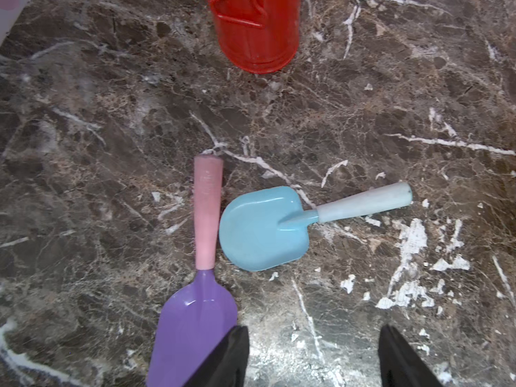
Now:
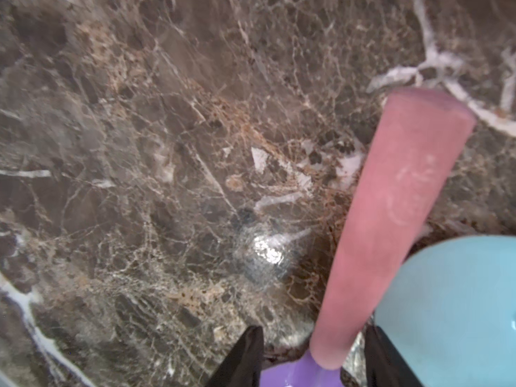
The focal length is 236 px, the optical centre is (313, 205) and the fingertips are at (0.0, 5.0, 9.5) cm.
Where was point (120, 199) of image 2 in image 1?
[79, 237]
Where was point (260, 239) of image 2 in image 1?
[163, 231]
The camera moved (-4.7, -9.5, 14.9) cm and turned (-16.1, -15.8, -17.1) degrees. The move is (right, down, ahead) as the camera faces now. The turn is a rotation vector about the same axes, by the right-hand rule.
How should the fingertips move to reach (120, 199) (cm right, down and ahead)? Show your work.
In image 1: (79, 237)
Lens distortion: small
Corrected for the turn = (79, 237) rotated by (16.1, 15.8, 17.1) degrees = (186, 120)
Parallax in y = 120 - 199 = -79 px
Pixels from centre = 120 - 205 = -85 px
Depth = (focal length * move down - pixels from centre * move ahead) / parallax = (236 * (-9.5) - (-85) * 14.9) / (-79) = (-2242 - (-1266.5)) / (-79) = -975.5 / (-79) = 12.3 cm
Right of the camera = (x - centre x) * depth / focal length = (120 - 313) * 12.3 / 236 = -10.1 cm
Down from the camera = (y - centre y) * depth / focal length = (199 - 205) * 12.3 / 236 = -0.3 cm
From the fingertips = (right, down, depth) - fingertips = (-10.1, -0.3, 12.3) - (0.0, 5.0, 9.5) = (-10.1, -5.3, 2.8) cm
Would the fingertips close on that exact spot? no
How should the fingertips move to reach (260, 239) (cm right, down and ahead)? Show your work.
In image 1: (163, 231)
Lens distortion: small
Corrected for the turn = (163, 231) rotated by (16.1, 15.8, 17.1) degrees = (247, 133)
Parallax in y = 133 - 239 = -106 px
Pixels from centre = 133 - 205 = -72 px
Depth = (focal length * move down - pixels from centre * move ahead) / parallax = (236 * (-9.5) - (-72) * 14.9) / (-106) = (-2242 - (-1072.8)) / (-106) = -1169.2 / (-106) = 11.0 cm
Right of the camera = (x - centre x) * depth / focal length = (260 - 313) * 11.0 / 236 = -2.5 cm
Down from the camera = (y - centre y) * depth / focal length = (239 - 205) * 11.0 / 236 = 1.6 cm
From the fingertips = (right, down, depth) - fingertips = (-2.5, 1.6, 11.0) - (0.0, 5.0, 9.5) = (-2.5, -3.4, 1.5) cm
Would the fingertips close on that exact spot? no
